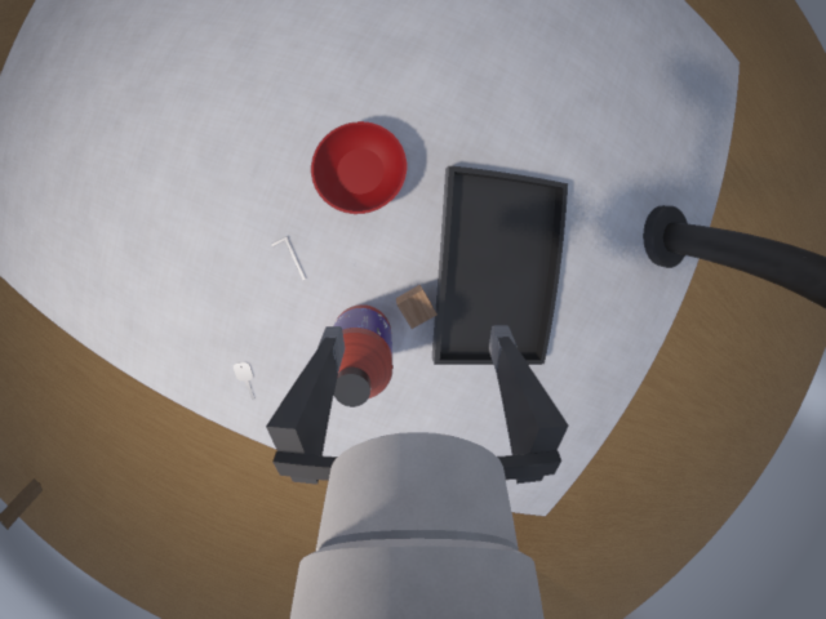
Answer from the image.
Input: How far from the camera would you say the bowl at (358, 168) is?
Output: I'd estimate 13.3 in.
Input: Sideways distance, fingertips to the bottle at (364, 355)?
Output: About 1.7 in to the left, I think.
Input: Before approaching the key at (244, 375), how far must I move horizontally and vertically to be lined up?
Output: 8.6 in to the left and 6.5 in down to line up with the key at (244, 375).
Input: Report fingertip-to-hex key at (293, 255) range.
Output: It's 9.1 in.
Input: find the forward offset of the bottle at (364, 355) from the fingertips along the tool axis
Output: 2.7 in or so.
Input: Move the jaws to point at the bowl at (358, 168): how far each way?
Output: Correction is 2.5 in to the left and 2.6 in up.
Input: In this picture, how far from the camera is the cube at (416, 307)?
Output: 13.9 in, roughly.
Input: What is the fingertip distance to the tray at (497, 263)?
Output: Looks like 8.9 in.
